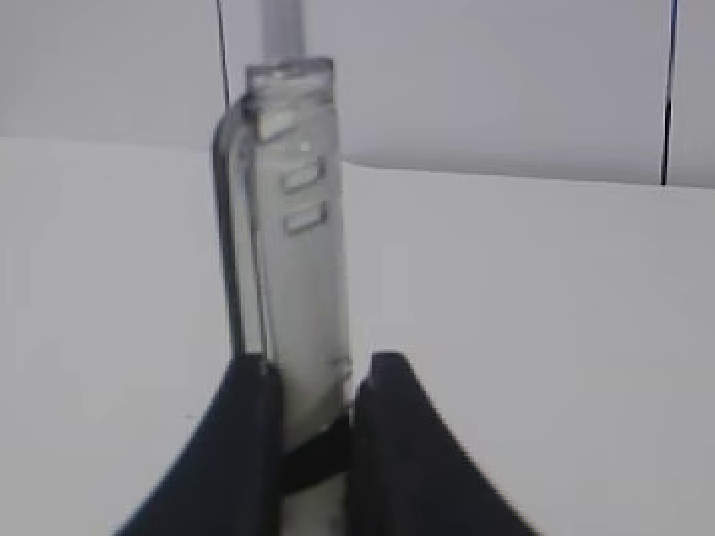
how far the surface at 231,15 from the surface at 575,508 61.1cm
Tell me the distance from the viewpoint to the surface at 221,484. 8.9cm
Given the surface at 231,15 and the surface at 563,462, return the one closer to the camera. the surface at 563,462
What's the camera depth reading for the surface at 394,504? 8.7cm
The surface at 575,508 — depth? 45.1cm
